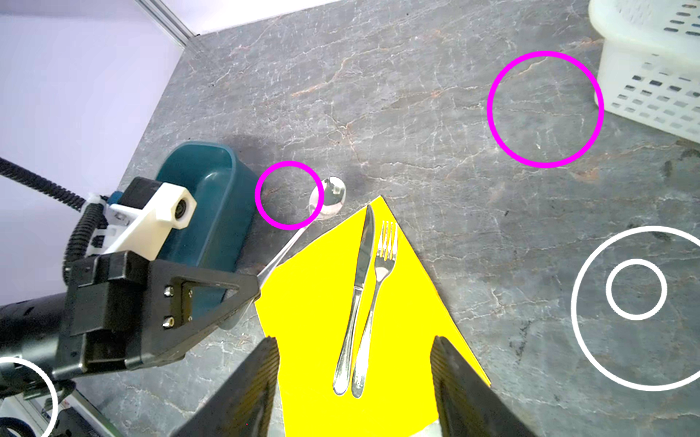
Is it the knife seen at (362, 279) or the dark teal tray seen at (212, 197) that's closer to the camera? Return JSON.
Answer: {"estimate": "knife"}
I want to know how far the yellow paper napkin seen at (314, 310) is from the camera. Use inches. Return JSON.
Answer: {"estimate_in": 11.2}
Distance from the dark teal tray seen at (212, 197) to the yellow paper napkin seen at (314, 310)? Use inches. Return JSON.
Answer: {"estimate_in": 10.3}
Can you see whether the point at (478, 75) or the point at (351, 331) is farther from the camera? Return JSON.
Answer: {"estimate": "point at (478, 75)"}
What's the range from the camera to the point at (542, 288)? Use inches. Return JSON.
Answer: {"estimate_in": 8.5}
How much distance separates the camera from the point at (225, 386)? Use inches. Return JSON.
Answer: {"estimate_in": 2.8}
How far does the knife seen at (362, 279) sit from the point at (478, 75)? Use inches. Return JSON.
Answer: {"estimate_in": 10.7}
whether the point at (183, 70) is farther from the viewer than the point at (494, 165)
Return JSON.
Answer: {"estimate": true}
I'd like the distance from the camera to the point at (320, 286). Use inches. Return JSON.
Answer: {"estimate_in": 11.4}
